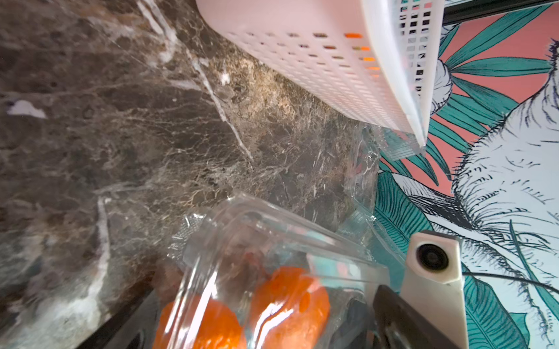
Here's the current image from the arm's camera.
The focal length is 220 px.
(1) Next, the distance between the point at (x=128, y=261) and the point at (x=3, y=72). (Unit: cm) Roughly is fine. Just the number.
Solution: 9
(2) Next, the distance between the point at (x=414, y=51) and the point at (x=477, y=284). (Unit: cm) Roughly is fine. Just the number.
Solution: 59
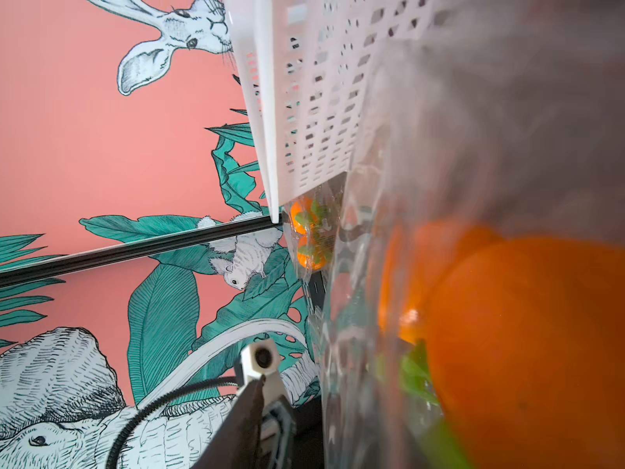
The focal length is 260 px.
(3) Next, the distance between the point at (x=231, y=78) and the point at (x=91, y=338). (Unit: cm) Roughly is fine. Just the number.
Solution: 73
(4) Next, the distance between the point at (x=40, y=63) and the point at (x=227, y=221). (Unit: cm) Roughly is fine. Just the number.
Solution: 50
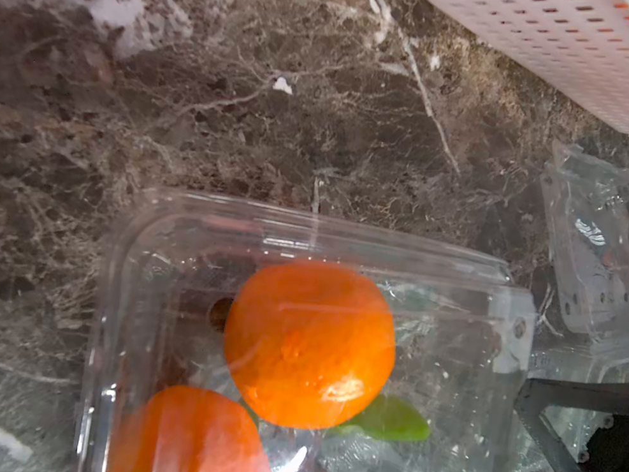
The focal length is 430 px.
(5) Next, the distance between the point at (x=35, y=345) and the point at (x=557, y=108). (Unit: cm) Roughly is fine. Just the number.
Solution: 35
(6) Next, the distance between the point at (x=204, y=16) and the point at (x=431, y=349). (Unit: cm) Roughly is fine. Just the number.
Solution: 20
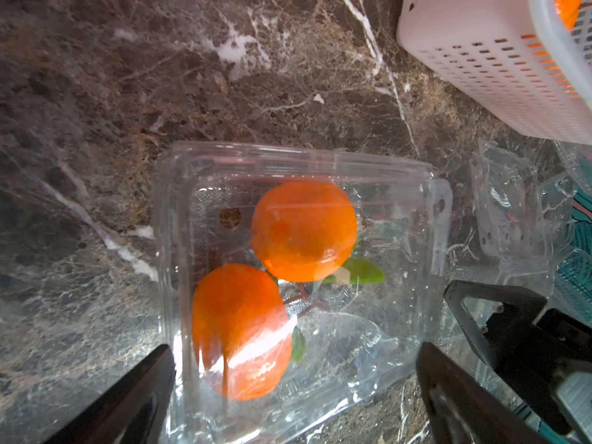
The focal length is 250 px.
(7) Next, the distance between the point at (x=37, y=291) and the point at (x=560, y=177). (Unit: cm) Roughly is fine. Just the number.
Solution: 65
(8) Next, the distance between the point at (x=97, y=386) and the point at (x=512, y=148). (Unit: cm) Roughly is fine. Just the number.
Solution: 50
